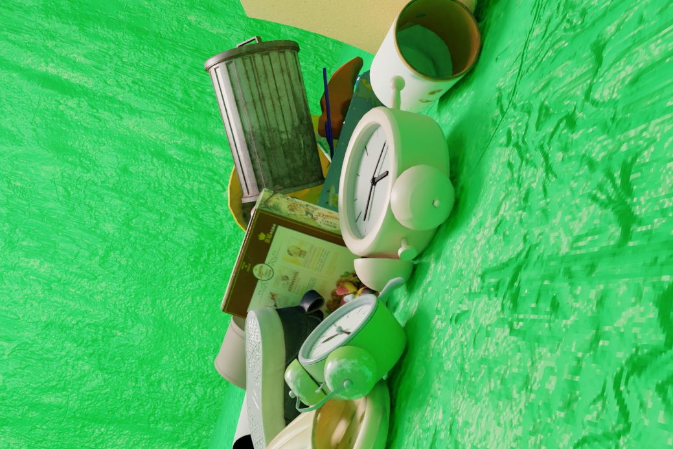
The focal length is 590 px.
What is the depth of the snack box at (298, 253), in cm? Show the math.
Edge pixels: (228, 282), (359, 282)
Physical size: about 13.8 cm
Size in pixels = 359 - 228 = 131 px
Distance from the camera = focal length * physical size / size in pixels = 590 * 13.8 / 131 = 62.2 cm
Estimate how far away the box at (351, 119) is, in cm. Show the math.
Edge pixels: (369, 70), (324, 207)
Physical size: about 18.8 cm
Size in pixels = sqrt((369 - 324)^2 + (207 - 70)^2) = 144 px
Distance from the camera = focal length * physical size / size in pixels = 590 * 18.8 / 144 = 77.0 cm
